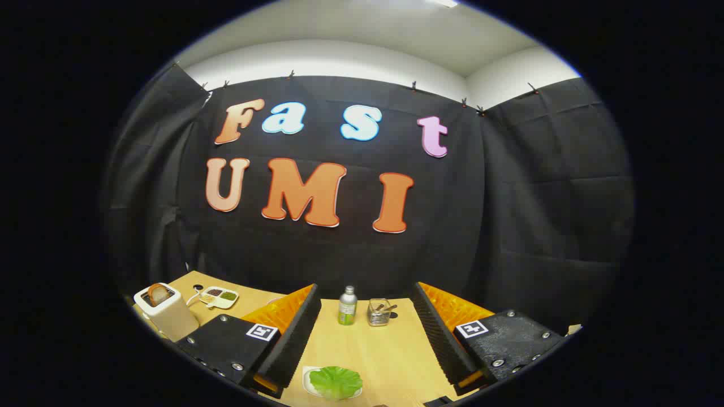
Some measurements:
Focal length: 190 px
Check: the spot at (419,263) nearer than 400 mm to camera? Format: JSON
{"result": false}

Camera-to-spot at (507,206) range? [millimetres] A rough figure will do. Format: JSON
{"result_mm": 721}

Which is the more faraway one, the spot at (236,306) or the spot at (485,160)? Format: JSON
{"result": "spot at (485,160)"}

Say whether the spot at (332,147) is located less than 300 mm from the camera that shot this. Format: JSON
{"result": false}

